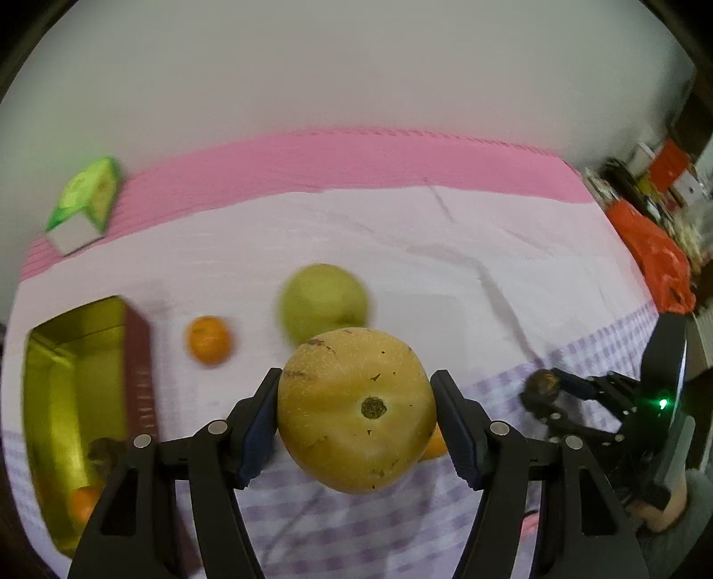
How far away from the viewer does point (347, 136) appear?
0.359 metres

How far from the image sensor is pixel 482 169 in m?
0.371

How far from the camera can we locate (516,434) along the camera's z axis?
0.217 ft

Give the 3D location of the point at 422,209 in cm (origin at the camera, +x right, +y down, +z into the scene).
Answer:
(7.7, -10.8, 30.3)

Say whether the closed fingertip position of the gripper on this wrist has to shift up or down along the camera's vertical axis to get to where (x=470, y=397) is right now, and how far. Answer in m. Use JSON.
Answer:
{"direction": "down", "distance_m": 0.047}

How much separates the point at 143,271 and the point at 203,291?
0.293ft

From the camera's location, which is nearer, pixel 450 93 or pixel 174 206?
pixel 174 206

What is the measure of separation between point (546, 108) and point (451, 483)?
66.4cm

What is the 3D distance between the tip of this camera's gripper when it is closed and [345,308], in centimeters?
5.5

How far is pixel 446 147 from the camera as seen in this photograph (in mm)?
383

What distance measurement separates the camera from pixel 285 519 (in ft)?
0.483

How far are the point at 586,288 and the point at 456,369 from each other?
264 millimetres

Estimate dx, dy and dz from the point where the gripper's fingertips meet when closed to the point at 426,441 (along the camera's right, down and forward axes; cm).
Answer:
(2.7, 1.9, -3.8)

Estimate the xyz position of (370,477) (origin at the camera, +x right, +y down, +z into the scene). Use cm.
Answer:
(0.5, 5.9, 7.8)

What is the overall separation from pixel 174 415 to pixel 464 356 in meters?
0.251

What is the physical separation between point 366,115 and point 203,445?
445mm

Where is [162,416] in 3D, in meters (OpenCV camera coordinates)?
(-0.160, 0.095, 0.168)

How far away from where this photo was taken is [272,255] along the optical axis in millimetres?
249

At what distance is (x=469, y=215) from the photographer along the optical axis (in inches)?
12.22

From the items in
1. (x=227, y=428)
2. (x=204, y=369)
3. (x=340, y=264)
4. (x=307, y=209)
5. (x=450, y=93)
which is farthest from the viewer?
(x=450, y=93)

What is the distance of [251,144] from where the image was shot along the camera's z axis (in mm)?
332

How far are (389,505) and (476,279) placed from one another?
8.84 inches

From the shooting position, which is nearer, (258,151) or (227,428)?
(227,428)

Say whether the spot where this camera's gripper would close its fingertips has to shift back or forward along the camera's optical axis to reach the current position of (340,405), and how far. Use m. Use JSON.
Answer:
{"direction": "back", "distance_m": 0.045}

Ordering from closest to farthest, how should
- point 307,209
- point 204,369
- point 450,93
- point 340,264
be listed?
point 204,369
point 340,264
point 307,209
point 450,93

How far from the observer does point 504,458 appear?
0.058 metres

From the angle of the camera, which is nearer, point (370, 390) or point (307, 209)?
point (370, 390)
